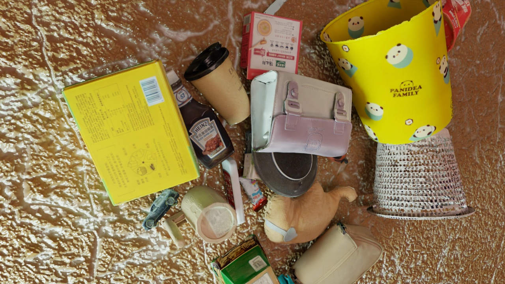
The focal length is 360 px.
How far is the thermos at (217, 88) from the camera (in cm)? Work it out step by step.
Edges: (194, 58), (249, 115)
Physical size across the view: about 14.6 cm
Apparent size = sqrt((249 - 194)^2 + (115 - 58)^2) = 79 px
Depth = focal length * physical size / apparent size = 360 * 14.6 / 79 = 66.5 cm
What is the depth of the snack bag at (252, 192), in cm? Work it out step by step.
Edges: (240, 176), (257, 211)
Physical size across the view: about 8.2 cm
Apparent size = sqrt((257 - 240)^2 + (211 - 176)^2) = 39 px
Depth = focal length * physical size / apparent size = 360 * 8.2 / 39 = 75.7 cm
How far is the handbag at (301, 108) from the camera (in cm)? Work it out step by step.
Edges: (250, 113), (351, 113)
Physical size across the view: about 19.2 cm
Apparent size = 351 - 250 = 101 px
Depth = focal length * physical size / apparent size = 360 * 19.2 / 101 = 68.4 cm
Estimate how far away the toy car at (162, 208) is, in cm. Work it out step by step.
Edges: (175, 191), (143, 227)
Physical size across the view: about 9.2 cm
Apparent size = sqrt((175 - 143)^2 + (227 - 191)^2) = 48 px
Depth = focal length * physical size / apparent size = 360 * 9.2 / 48 = 69.0 cm
